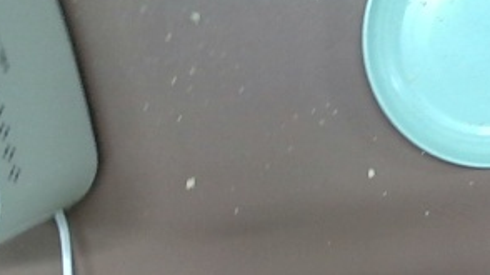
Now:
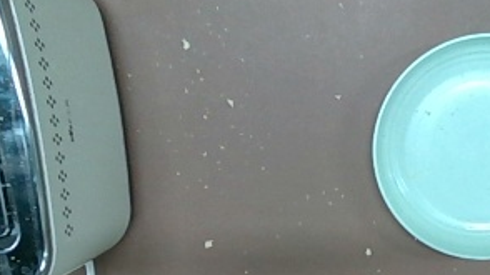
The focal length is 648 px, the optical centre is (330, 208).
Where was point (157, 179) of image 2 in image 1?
[123, 115]
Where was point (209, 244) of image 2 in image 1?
[190, 183]
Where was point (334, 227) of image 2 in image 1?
[329, 149]
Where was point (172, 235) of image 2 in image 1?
[148, 178]
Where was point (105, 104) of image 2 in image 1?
[49, 30]
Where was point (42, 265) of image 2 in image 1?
out of view
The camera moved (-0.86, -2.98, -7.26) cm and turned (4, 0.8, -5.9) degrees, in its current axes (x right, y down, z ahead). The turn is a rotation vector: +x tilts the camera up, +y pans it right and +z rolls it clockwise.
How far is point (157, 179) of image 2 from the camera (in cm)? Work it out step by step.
Same point in image 1: (123, 115)
Lens distortion: small
Without the rotation = (123, 115) rotated by (-4, -0.8, 5.9) degrees = (123, 139)
Shift in y = 139 - 179 = -40 px
Pixels from centre = 139 - 208 = -69 px
Depth = (focal length · move down - pixels from centre · move ahead) / shift = (648 · (-2.98) - (-69) · (-7.26)) / (-40) = (-1931.04 - 500.94) / (-40) = -2431.98 / (-40) = 60.8 cm
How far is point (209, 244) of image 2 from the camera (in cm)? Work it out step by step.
Same point in image 1: (190, 183)
Lens distortion: small
Without the rotation = (190, 183) rotated by (-4, -0.8, 5.9) degrees = (182, 213)
Shift in y = 213 - 244 = -31 px
Pixels from centre = 213 - 208 = 5 px
Depth = (focal length · move down - pixels from centre · move ahead) / shift = (648 · (-2.98) - 5 · (-7.26)) / (-31) = (-1931.04 - (-36.3)) / (-31) = -1894.74 / (-31) = 61.1 cm
